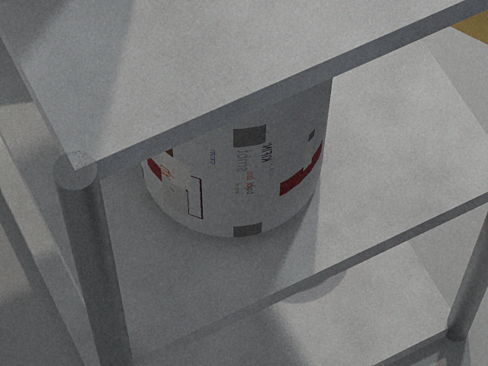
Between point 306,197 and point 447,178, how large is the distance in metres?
0.070

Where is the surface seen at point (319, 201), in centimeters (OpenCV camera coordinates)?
(3.5, 0.9, 63.3)

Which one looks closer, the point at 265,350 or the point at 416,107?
the point at 416,107

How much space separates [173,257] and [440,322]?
0.240 meters

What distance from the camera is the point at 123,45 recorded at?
0.455 m

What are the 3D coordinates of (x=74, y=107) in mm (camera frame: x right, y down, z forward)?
(-55, -25, 444)

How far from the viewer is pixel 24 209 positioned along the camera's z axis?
0.834 metres

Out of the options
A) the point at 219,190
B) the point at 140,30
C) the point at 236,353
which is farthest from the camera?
the point at 236,353

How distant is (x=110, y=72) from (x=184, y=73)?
0.024m

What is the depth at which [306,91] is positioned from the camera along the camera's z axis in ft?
1.731

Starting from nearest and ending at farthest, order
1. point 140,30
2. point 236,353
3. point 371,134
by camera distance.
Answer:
1. point 140,30
2. point 371,134
3. point 236,353

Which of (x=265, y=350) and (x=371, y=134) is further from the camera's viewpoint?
(x=265, y=350)

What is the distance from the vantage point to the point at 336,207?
632mm

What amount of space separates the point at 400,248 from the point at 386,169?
190mm

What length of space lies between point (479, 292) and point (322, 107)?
0.740 feet

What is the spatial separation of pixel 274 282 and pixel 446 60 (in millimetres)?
337

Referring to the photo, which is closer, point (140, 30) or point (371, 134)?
point (140, 30)

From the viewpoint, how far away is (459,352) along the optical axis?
80.7 cm

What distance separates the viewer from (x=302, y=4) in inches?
18.23

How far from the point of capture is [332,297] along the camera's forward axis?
809mm

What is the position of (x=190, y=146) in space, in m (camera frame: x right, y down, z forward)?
(-0.022, -0.015, 0.549)

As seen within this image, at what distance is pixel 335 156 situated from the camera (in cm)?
64.4

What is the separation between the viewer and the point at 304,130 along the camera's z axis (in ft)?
1.825
